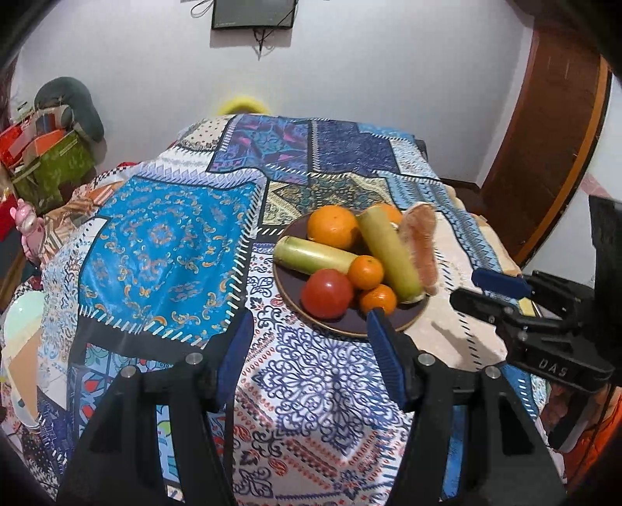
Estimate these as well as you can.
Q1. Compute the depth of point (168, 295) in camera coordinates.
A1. 0.211 m

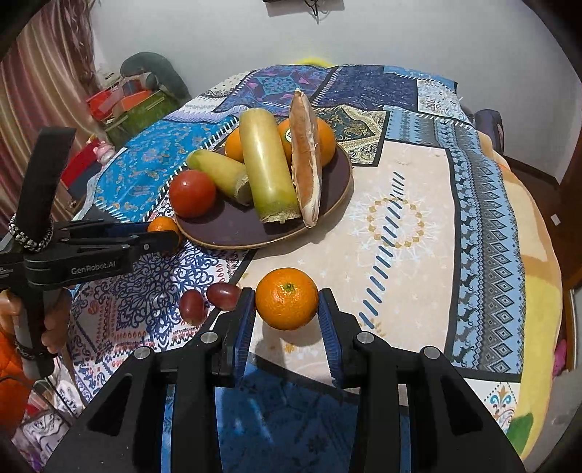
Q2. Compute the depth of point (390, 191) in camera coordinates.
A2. 0.200 m

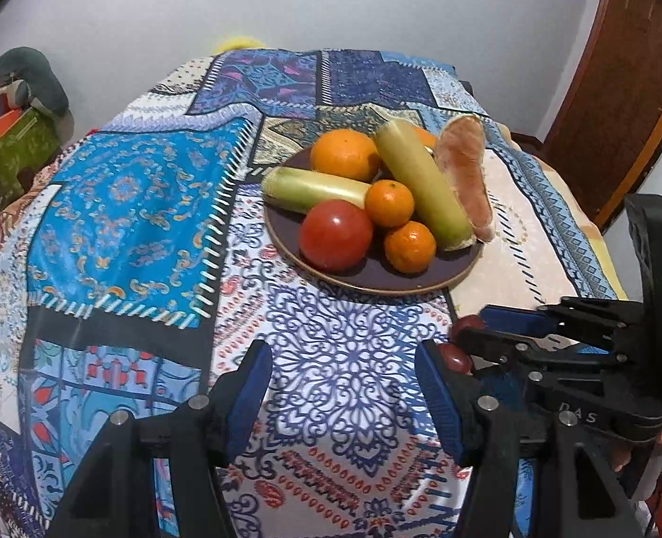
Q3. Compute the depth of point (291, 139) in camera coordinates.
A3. 0.318 m

